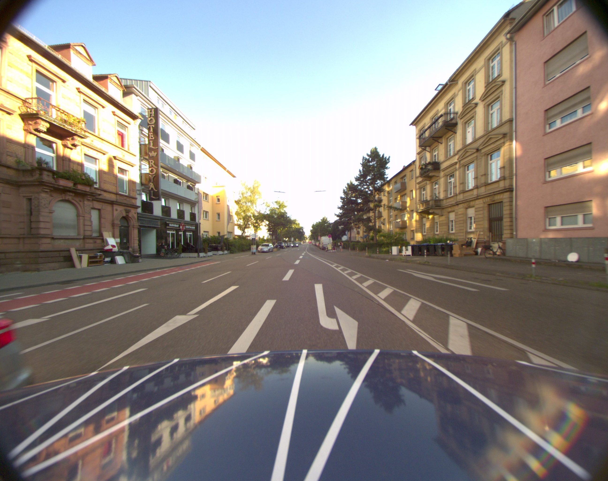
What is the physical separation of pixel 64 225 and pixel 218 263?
924 centimetres

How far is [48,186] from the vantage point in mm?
11697

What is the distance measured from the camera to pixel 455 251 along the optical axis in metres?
17.1

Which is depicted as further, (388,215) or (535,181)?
(388,215)

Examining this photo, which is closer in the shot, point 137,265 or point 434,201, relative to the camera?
point 137,265

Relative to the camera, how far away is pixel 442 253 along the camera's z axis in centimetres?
1793

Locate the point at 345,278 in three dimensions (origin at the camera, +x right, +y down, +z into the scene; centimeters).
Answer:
(176, 156, 934)

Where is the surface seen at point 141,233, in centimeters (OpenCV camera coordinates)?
(-1657, -100, 2165)

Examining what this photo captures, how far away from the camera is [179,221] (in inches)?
1006

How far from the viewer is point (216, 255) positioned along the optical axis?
27.1m

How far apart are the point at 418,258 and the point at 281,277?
13.0 meters

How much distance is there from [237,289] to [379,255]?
1960cm

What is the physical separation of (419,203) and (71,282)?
104 feet

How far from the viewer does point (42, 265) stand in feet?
37.9

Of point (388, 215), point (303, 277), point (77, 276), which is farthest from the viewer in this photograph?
point (388, 215)

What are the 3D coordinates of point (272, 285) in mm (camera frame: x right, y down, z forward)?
(-1246, 1633, 8170)

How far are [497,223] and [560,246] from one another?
17.7ft

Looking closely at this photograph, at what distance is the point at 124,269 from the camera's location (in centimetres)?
1384

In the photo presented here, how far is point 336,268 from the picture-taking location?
497 inches

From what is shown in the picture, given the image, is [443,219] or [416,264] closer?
[416,264]

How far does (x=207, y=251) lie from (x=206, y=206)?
469 inches

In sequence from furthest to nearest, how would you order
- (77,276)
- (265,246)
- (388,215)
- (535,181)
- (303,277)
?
(388,215) → (265,246) → (535,181) → (77,276) → (303,277)

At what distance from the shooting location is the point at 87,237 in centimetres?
1412
